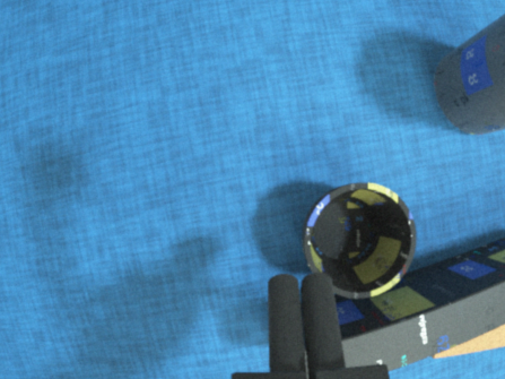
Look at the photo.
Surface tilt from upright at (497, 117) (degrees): 0
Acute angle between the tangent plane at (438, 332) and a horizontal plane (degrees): 0
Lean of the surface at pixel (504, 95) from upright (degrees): 0
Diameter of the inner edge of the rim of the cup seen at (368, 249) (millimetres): 55
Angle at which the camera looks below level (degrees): 88
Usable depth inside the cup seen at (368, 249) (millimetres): 49
